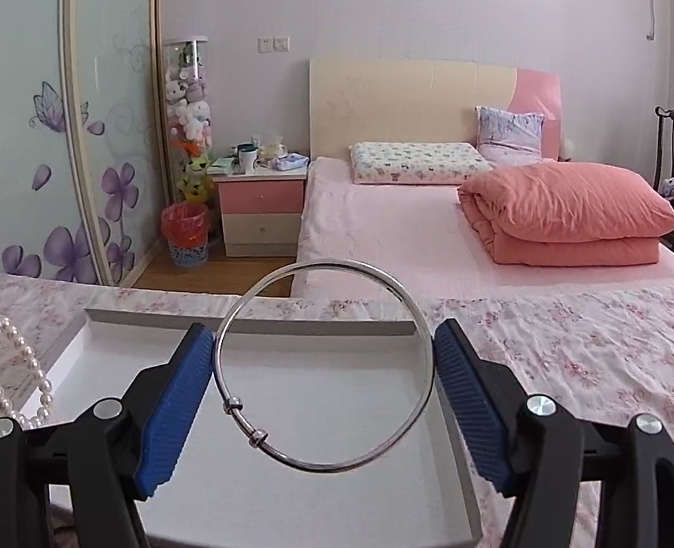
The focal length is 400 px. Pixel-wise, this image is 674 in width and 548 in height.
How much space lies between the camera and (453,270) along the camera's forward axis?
1.112 m

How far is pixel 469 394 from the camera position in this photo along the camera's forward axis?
90 millimetres

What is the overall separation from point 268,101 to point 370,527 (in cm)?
216.7

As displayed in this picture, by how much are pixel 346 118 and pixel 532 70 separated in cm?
115.0

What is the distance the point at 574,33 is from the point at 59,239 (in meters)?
2.921

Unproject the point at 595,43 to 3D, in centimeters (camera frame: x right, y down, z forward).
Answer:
(167.3, -138.9, 182.0)

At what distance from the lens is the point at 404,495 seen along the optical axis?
0.225m

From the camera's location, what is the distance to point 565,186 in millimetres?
1060

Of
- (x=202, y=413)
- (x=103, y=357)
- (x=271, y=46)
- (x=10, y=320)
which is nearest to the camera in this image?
(x=202, y=413)

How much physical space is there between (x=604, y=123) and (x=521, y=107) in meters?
0.741

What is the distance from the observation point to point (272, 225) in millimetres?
1993

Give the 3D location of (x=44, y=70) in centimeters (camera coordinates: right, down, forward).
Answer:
(-105.8, -69.6, 100.7)

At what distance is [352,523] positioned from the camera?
209mm

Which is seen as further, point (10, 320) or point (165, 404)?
point (10, 320)

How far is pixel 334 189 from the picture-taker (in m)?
1.675

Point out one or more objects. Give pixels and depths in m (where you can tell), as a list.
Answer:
- white tray [449,530]: 0.197 m
- silver bangle [326,369]

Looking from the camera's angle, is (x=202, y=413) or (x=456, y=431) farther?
(x=202, y=413)

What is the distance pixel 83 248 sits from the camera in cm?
141.5
